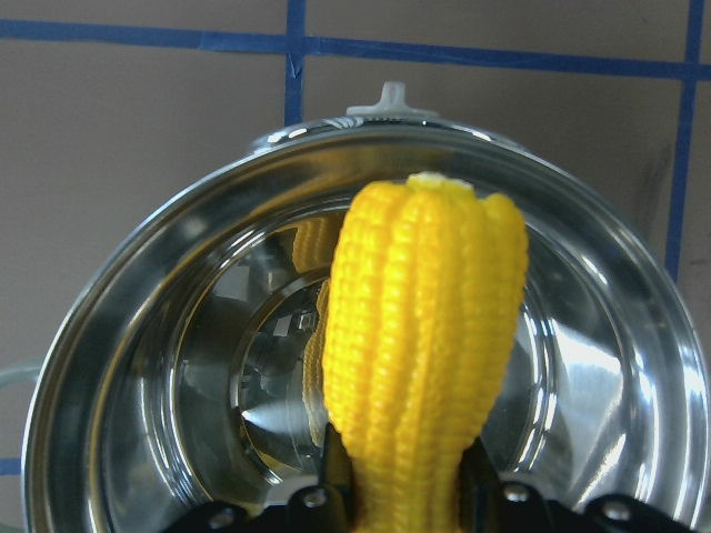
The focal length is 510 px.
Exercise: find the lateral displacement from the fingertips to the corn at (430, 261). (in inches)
Right 0.2 in.
